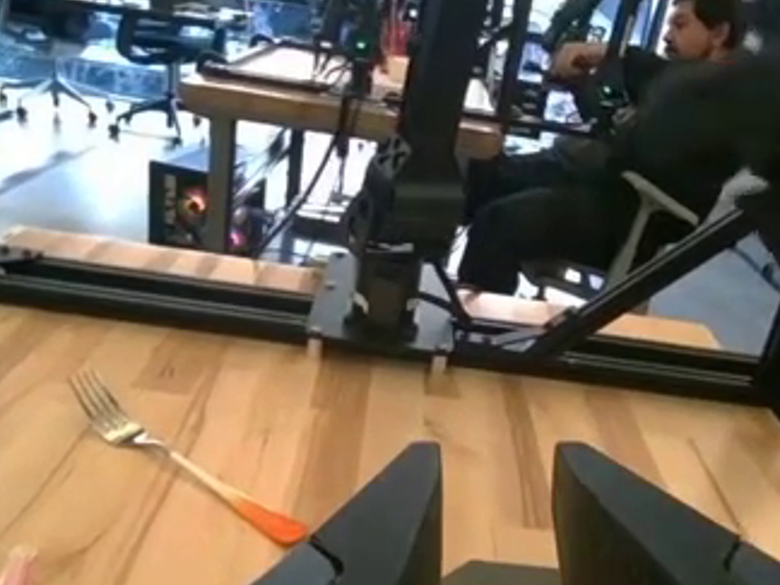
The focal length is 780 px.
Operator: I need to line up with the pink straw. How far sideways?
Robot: 0.229 m left
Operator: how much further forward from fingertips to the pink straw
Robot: 0.246 m
